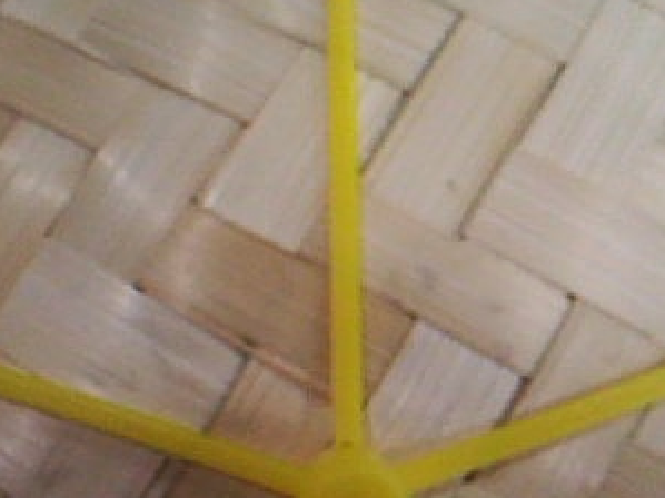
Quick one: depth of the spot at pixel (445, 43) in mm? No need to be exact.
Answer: ~161 millimeters
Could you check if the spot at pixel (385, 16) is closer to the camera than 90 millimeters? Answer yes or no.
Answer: no
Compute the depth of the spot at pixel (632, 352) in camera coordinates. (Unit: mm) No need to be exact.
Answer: ~152 millimeters
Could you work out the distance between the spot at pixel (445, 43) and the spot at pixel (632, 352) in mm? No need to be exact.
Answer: ~51 millimeters
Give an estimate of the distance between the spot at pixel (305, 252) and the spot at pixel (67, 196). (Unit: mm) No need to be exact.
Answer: ~36 millimeters
